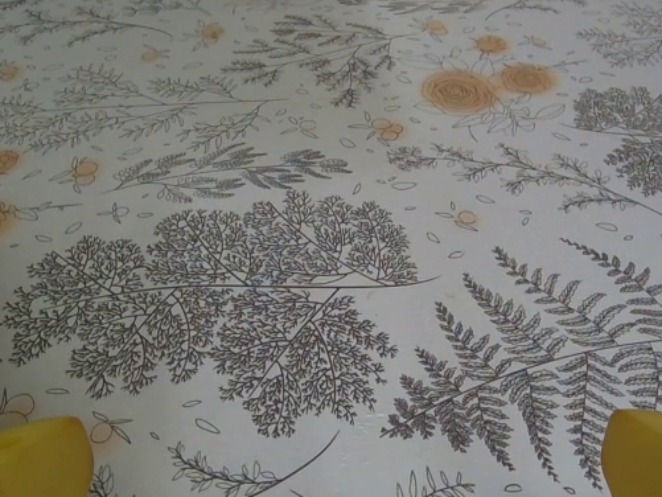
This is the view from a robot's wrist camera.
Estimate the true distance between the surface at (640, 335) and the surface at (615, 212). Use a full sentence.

The estimated distance from the surface at (615, 212) to the surface at (640, 335) is 2.4 inches.

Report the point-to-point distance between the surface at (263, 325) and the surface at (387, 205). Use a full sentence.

From the surface at (263, 325) to the surface at (387, 205) it is 3.0 inches.

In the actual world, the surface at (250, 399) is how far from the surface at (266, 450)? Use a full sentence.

The distance separating the surface at (250, 399) and the surface at (266, 450) is roughly 0.7 inches.

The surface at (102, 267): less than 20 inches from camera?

Yes

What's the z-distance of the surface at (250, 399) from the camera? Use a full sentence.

Along the camera's viewing axis, the surface at (250, 399) is 6.7 inches out.

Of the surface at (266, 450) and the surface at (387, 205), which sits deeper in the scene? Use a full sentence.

Of the surface at (266, 450) and the surface at (387, 205), the one sitting further away is the surface at (387, 205).

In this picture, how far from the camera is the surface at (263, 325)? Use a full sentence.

The camera sees the surface at (263, 325) at a depth of 7.4 inches.

